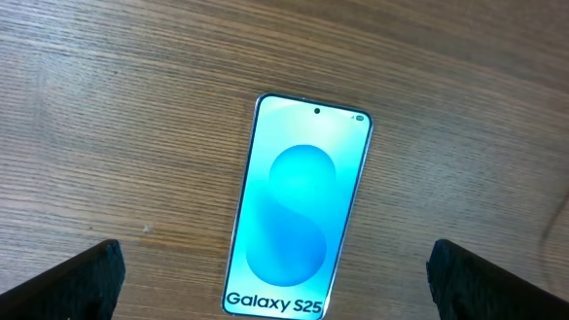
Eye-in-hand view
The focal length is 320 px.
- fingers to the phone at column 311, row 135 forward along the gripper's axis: 10.0 centimetres
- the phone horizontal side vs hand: right
